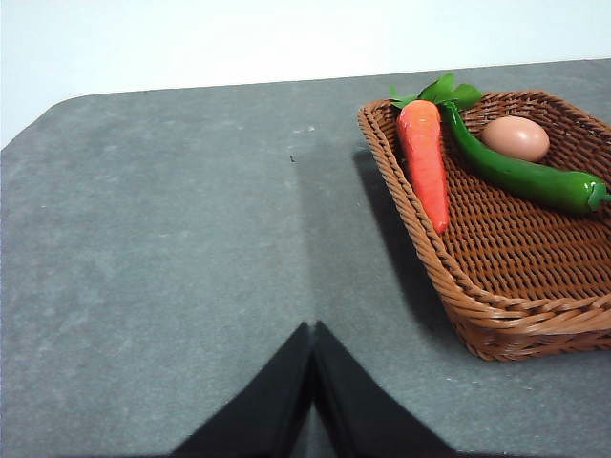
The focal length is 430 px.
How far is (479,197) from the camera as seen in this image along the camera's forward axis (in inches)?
14.67

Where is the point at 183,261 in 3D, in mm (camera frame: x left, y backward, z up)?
(100, -335, -25)

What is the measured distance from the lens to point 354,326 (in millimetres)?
275

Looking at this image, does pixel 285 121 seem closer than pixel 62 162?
No

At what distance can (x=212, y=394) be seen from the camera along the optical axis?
240mm

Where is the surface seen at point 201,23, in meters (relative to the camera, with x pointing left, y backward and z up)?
(0.165, -0.650, 0.308)

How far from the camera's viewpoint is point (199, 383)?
247 mm

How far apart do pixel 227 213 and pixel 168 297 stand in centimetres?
10.8

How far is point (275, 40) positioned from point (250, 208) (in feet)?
1.290

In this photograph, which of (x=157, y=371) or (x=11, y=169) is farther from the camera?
(x=11, y=169)

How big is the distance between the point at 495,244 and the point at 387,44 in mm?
490

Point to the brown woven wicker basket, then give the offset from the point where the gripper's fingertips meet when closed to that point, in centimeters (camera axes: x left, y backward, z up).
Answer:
(449,276), offset (-6.7, -9.2, 0.6)

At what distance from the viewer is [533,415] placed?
223 mm

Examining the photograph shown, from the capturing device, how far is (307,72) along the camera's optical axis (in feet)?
2.332

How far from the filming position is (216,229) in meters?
0.371

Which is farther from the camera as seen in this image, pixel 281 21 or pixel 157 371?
pixel 281 21

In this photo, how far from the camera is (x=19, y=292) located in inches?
12.40

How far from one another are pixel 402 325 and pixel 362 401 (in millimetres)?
203
